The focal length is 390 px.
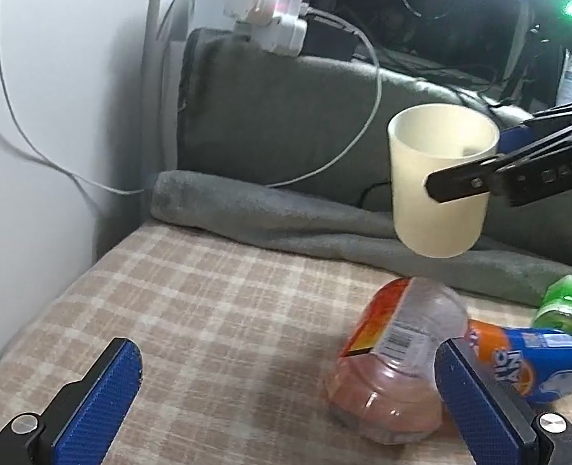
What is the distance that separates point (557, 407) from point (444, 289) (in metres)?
0.178

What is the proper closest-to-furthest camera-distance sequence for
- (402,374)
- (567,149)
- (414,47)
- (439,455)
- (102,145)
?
(567,149), (402,374), (439,455), (102,145), (414,47)

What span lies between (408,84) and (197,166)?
25.3 cm

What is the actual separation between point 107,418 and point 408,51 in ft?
3.875

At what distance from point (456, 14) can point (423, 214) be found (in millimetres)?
1038

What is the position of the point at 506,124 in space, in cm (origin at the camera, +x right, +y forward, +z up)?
(23.2, 35.5, 11.4)

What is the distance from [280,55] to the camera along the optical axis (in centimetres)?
37.2

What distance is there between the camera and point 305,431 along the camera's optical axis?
22.7cm

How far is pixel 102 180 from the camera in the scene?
15.55 inches

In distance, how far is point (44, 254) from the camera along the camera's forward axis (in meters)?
0.318

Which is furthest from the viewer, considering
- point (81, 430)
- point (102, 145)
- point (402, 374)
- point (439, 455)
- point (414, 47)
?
point (414, 47)

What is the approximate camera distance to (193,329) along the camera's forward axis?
292 millimetres

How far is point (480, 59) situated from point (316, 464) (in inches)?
45.76

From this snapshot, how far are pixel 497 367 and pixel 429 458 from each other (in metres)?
0.079

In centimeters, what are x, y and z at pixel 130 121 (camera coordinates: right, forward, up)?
(-18.1, 41.7, 12.8)

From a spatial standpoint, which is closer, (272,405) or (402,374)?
(402,374)

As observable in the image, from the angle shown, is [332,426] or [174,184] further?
[174,184]

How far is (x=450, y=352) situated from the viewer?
0.103 metres

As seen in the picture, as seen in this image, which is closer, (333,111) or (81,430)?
(81,430)

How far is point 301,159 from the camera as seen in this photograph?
1.383 ft

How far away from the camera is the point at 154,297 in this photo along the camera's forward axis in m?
0.314

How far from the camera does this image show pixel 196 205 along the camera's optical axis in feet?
1.305

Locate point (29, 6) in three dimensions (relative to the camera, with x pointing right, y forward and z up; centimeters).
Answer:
(-19.1, 20.9, 16.8)
